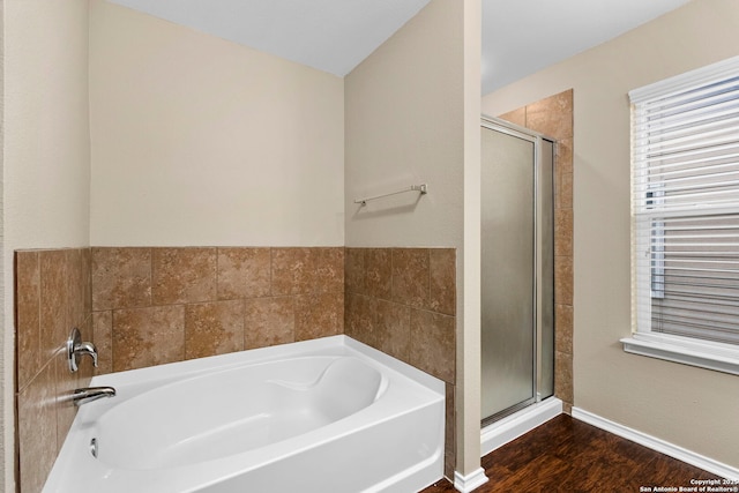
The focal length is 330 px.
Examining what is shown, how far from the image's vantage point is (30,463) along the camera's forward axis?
84 centimetres

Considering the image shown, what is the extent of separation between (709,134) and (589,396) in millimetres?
1620

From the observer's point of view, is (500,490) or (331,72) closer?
(500,490)

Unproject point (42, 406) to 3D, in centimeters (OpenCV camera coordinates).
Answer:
(-91, 45, 92)

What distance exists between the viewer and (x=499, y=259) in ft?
6.46

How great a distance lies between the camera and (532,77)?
2416 millimetres

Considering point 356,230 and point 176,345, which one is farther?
point 356,230

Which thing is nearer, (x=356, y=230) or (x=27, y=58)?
(x=27, y=58)

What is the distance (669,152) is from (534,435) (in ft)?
5.81

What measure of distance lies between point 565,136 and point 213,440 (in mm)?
2859

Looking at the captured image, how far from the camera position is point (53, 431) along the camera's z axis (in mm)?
1041

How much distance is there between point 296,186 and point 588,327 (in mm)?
2128

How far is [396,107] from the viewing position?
1917mm

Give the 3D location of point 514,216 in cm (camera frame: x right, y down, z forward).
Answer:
(90, -19, 205)

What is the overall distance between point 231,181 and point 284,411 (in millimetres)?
1459

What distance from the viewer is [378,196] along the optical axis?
199 centimetres

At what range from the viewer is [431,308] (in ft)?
5.52

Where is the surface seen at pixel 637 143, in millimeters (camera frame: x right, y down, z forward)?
(1559, -597, 1911)

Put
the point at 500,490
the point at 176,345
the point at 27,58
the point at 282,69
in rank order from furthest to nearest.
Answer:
1. the point at 282,69
2. the point at 176,345
3. the point at 500,490
4. the point at 27,58

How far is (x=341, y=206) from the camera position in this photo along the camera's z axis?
2.44 m

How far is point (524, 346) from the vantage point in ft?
6.93

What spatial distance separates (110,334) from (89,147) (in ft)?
3.12

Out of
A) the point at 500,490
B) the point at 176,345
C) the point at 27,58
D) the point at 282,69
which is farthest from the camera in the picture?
the point at 282,69
